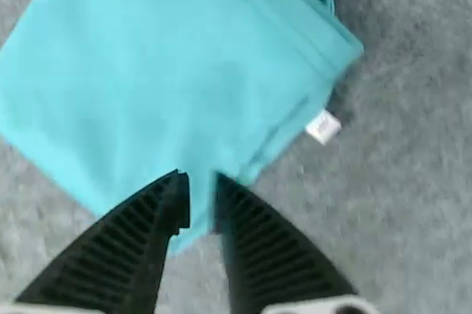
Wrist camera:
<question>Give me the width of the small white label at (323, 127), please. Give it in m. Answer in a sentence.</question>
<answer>The width of the small white label at (323, 127) is 0.014 m.</answer>
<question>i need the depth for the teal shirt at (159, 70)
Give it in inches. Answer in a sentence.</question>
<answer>The teal shirt at (159, 70) appears at a camera distance of 7.9 in.</answer>
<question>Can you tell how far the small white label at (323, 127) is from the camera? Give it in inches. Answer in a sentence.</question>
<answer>In this image, the depth of the small white label at (323, 127) is roughly 8.1 in.</answer>
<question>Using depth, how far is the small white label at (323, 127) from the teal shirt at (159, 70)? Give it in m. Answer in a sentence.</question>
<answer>A string stretched from the small white label at (323, 127) to the teal shirt at (159, 70) would measure 0.086 m.</answer>
